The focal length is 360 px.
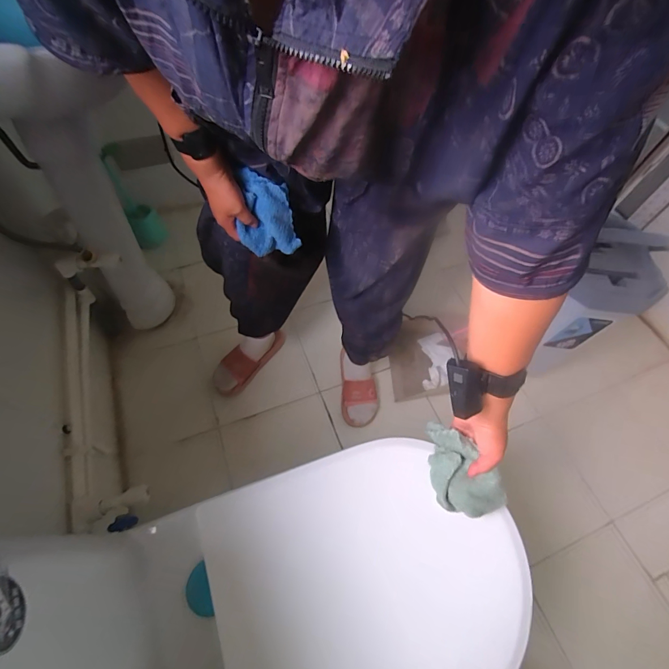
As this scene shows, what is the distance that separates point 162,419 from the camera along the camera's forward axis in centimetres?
101.9

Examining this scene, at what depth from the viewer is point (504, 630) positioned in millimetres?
463

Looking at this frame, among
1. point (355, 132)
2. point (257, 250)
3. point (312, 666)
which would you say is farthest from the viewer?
point (257, 250)

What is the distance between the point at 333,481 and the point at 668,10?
570 millimetres

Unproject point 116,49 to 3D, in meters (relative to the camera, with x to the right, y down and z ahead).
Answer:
(-0.202, -0.264, 0.331)

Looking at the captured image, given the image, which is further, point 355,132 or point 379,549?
point 379,549

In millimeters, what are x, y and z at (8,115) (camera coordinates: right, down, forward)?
(-529, -356, 579)

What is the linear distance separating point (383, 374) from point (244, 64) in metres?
0.940

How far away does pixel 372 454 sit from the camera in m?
0.583

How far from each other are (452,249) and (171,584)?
1224mm

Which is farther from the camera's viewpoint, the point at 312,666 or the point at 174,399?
the point at 174,399

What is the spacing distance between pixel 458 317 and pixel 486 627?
3.018 ft

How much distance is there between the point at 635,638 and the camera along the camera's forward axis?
81.6cm

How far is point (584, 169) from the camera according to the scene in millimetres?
227

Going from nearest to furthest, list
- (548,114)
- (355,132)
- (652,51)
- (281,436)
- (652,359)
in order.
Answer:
(652,51)
(548,114)
(355,132)
(281,436)
(652,359)

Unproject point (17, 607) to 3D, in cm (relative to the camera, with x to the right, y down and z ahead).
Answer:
(-24.0, 20.7, 27.1)

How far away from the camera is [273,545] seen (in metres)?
0.499

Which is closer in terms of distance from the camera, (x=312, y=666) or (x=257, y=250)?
(x=312, y=666)

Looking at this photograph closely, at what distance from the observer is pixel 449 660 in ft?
1.480

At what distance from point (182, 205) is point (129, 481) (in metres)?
1.015

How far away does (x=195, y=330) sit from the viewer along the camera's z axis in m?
1.148

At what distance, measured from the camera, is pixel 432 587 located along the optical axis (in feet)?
1.653

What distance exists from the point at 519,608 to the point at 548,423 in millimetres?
775
